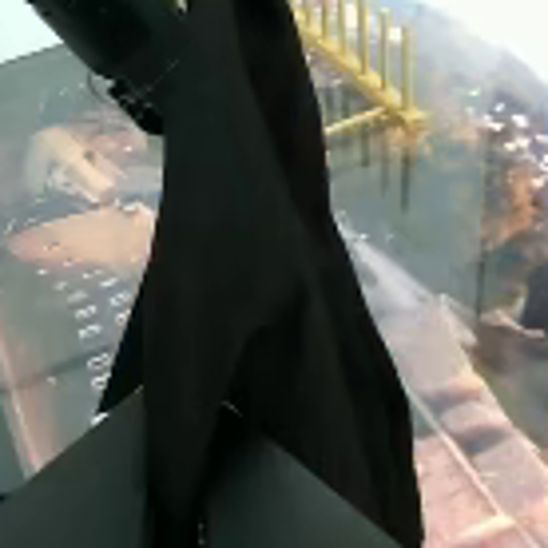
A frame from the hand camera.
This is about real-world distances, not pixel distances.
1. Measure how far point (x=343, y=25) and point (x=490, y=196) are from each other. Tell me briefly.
Point (x=343, y=25) and point (x=490, y=196) are 0.324 meters apart.
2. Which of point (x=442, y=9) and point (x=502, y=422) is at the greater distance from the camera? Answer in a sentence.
Ranking point (x=442, y=9) and point (x=502, y=422) by depth, the farther comes out as point (x=442, y=9).
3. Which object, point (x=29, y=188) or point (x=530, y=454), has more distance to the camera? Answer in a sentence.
Comparing point (x=29, y=188) with point (x=530, y=454), the object at greater depth is point (x=29, y=188).
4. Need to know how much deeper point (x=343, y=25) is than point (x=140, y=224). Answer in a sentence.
The depth of point (x=343, y=25) exceeds that of point (x=140, y=224) by 0.201 meters.
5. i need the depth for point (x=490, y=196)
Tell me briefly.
The photo places point (x=490, y=196) at a depth of 0.826 meters.
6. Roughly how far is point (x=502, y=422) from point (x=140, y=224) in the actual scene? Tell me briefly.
distance from point (x=502, y=422) to point (x=140, y=224) is roughly 0.378 meters
